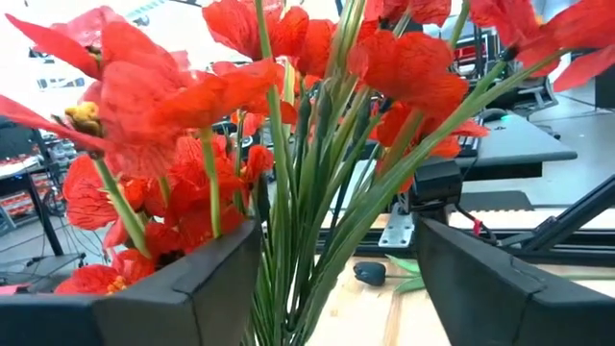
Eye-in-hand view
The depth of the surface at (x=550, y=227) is 41.6 centimeters.
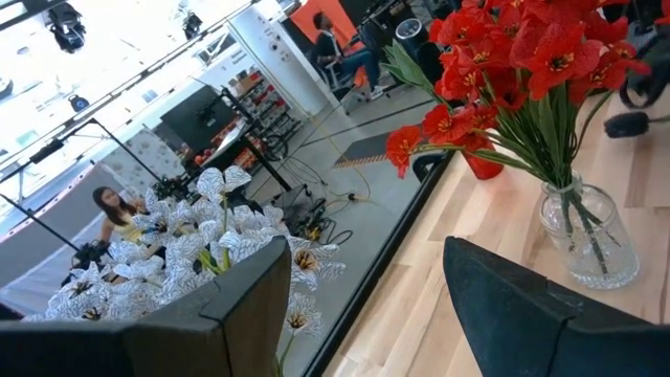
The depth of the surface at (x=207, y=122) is 319.6 centimeters.
